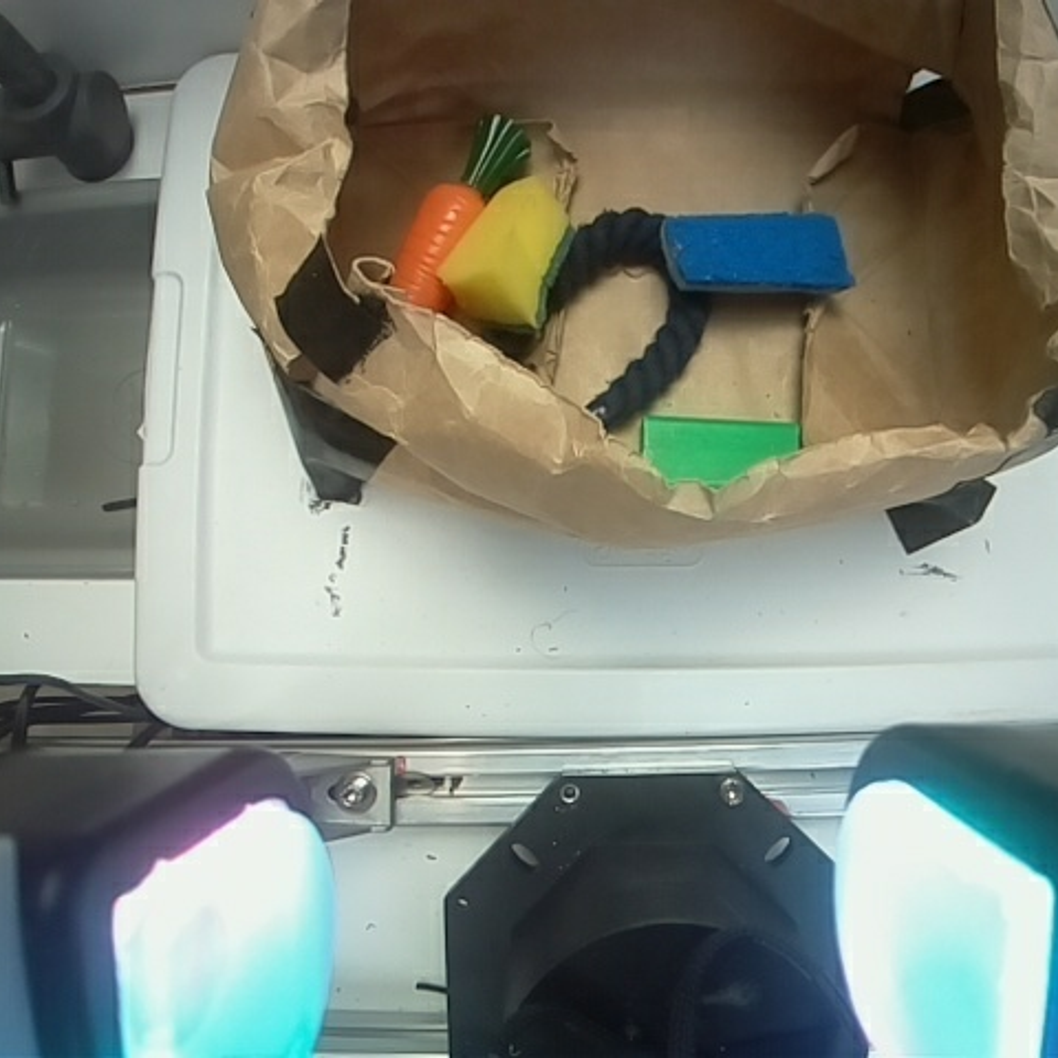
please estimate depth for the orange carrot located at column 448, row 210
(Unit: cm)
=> 27.5 cm or so.
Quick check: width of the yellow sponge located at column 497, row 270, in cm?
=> Roughly 3.4 cm.
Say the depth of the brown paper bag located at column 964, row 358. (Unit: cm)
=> 28.2 cm, roughly.
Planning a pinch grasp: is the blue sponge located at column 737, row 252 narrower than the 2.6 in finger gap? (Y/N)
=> Y
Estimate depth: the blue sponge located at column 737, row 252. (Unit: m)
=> That's 0.266 m.
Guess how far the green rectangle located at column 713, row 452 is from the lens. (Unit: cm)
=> 28.1 cm, roughly.
